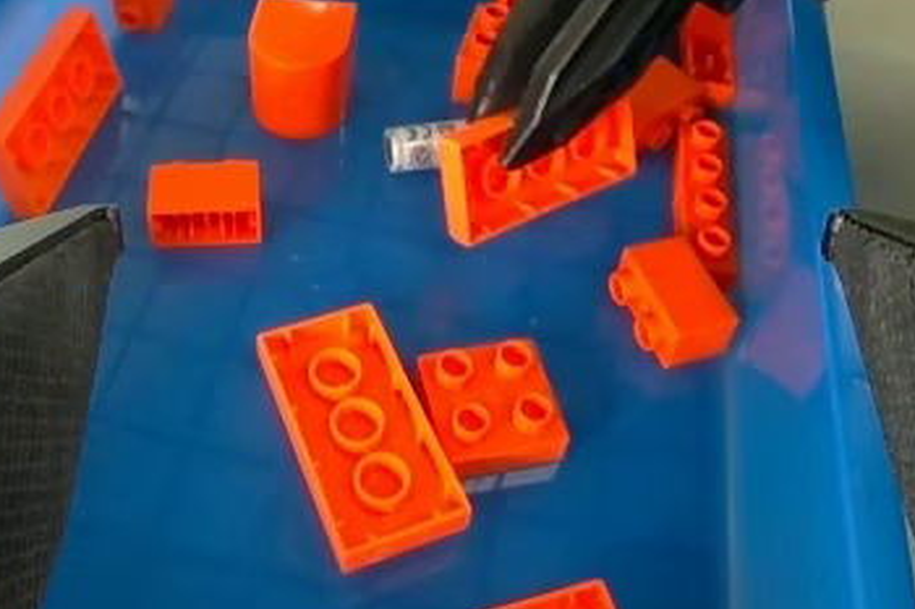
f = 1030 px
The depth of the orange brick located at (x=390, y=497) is 22.1 centimeters.
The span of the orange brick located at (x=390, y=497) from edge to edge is 2.9 centimeters.
